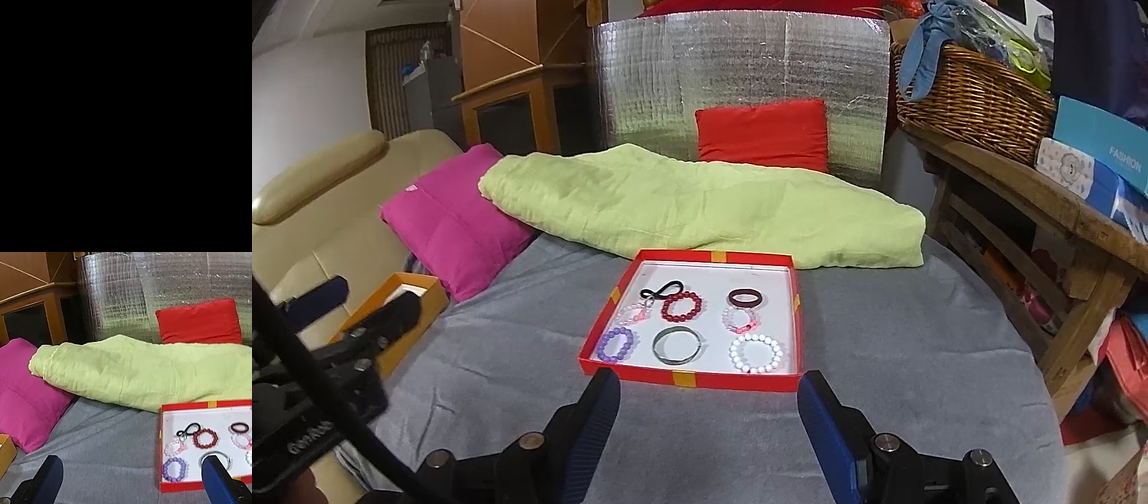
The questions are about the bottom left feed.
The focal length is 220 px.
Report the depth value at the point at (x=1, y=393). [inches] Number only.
22.8

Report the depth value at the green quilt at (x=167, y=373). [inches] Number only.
24.7

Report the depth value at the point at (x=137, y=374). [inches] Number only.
25.2

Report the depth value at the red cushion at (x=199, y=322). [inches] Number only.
40.0

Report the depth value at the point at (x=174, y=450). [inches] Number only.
17.9

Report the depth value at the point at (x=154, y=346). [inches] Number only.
34.7

